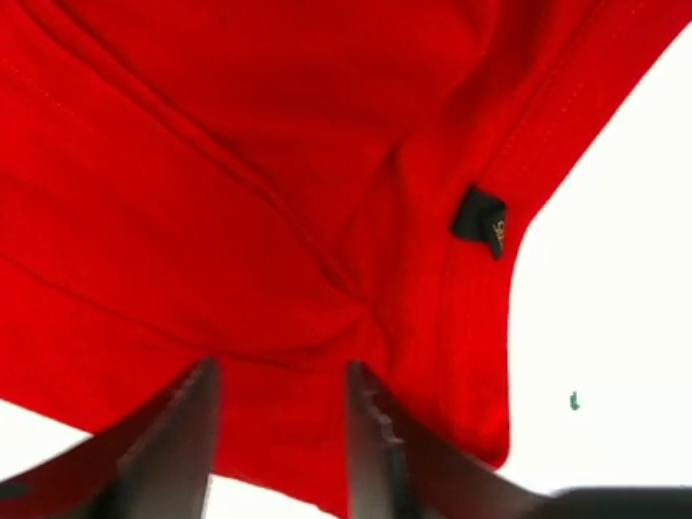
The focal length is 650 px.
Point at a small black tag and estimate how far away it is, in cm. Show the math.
Location: (478, 218)
Endpoints: (458, 207), (504, 232)
Apparent size = √((504 − 458)² + (232 − 207)²) = 52 px
Actual size ≈ 1.6 cm
Distance = focal length × actual size / apparent size = 650 × 1.6 / 52 = 20.0 cm
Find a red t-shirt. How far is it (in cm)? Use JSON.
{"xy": [111, 96], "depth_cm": 18.2}
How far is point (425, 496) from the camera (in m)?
0.073
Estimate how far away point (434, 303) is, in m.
0.205
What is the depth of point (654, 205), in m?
0.186
